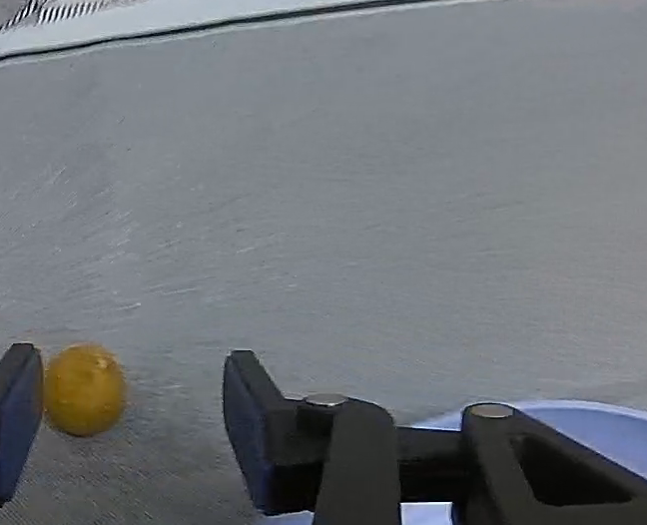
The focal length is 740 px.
[request] Which of the two, the grey cloth seen at (341, 221) or the spot at pixel (126, 425), is further from the camera?
[reply] the grey cloth seen at (341, 221)
[request] What's the z-distance of the spot at pixel (345, 32) from the camera?
[reply] 13.4 inches
[request] What distance separates the grey cloth seen at (341, 221) from the spot at pixel (126, 425)?
[reply] 4.3 inches
[request] Please determine how far apart the spot at pixel (309, 239) and the spot at pixel (114, 116) are.
[reply] 4.2 inches
[request] The spot at pixel (402, 18): more than 11 inches from the lens or not?
[reply] yes
[request] How far does the camera sit from the spot at pixel (309, 239)?
[reply] 10.8 inches
[request] Judge whether the spot at pixel (114, 116) lies more than 6.6 inches away from the camera.
[reply] yes
